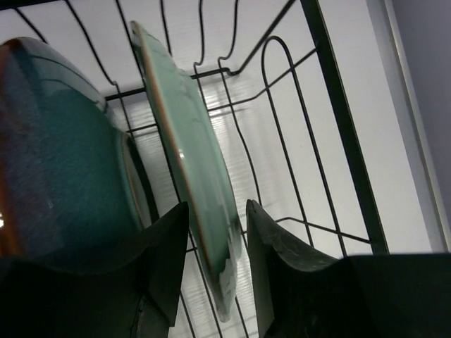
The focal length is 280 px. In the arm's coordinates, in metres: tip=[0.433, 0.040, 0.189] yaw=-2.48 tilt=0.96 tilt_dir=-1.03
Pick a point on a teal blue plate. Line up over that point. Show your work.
Teal blue plate: at (57, 162)
Spot straight below the gripper: (217, 206)
Gap right in the picture: about -0.064 m
Gap up in the picture: about 0.020 m
Picture right, in the arm's axes = (cos(yaw), sin(yaw)) = (cos(-2.48), sin(-2.48)) = (-0.789, -0.614)
Picture up, in the arm's axes = (-sin(yaw), cos(yaw)) = (0.614, -0.789)
Move = gap right * picture right + gap up * picture up = -0.064 * (-0.789, -0.614) + 0.020 * (0.614, -0.789) = (0.063, 0.024) m
Target = tip + move = (0.433, 0.040) + (0.063, 0.024) = (0.496, 0.064) m
Distance to move = sqrt(0.063^2 + 0.024^2) = 0.067 m
Lined up already (within 0.02 m)? 0.067 >= 0.02, so no
